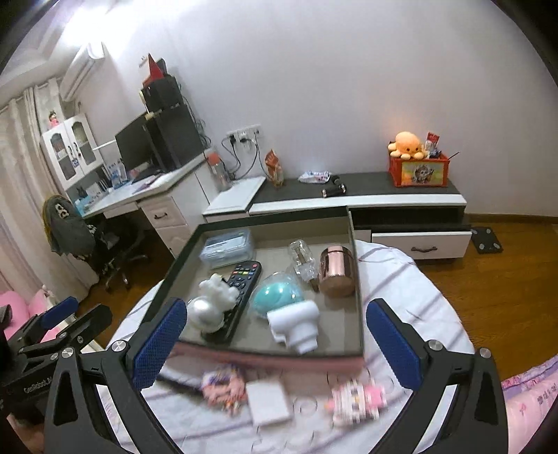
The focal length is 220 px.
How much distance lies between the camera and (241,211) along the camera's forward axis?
1151 mm

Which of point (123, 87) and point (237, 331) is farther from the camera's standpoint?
point (123, 87)

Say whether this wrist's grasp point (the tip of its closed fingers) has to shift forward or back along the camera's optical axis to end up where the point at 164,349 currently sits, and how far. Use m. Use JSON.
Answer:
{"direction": "back", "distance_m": 0.051}

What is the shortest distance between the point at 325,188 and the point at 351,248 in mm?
894

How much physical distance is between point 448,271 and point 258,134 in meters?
1.381

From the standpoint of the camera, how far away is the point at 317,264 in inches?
12.58

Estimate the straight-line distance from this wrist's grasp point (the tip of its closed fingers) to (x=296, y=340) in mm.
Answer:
97

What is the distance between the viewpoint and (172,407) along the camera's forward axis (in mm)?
187

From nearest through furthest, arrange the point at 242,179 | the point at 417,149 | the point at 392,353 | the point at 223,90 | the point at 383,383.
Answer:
the point at 392,353 → the point at 383,383 → the point at 417,149 → the point at 223,90 → the point at 242,179

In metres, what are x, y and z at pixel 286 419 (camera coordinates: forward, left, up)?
(0.156, -0.012, -0.176)

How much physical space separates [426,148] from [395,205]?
1.500 ft

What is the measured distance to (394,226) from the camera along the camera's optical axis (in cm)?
93.4

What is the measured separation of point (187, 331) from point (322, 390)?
8.02 inches

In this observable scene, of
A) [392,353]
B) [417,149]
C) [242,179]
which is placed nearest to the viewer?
[392,353]

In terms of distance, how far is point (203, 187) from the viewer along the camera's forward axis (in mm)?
1253

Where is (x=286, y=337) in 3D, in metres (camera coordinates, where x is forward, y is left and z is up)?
(0.204, -0.011, -0.100)

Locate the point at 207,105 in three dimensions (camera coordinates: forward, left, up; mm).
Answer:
(1139, 431, 856)

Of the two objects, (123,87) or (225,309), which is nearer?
(225,309)

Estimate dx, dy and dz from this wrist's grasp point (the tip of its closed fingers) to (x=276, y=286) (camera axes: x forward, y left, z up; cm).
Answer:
(13.6, 0.0, -2.3)

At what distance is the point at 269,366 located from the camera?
196 mm

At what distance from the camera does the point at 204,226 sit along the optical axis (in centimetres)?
40.1

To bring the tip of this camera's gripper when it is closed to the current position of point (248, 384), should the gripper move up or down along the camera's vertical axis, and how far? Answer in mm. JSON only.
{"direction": "down", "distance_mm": 117}

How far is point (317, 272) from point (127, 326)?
35.3 centimetres

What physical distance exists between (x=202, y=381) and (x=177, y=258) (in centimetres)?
20.7

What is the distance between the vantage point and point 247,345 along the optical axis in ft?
0.800

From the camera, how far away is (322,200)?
1.037 metres

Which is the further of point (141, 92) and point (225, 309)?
point (141, 92)
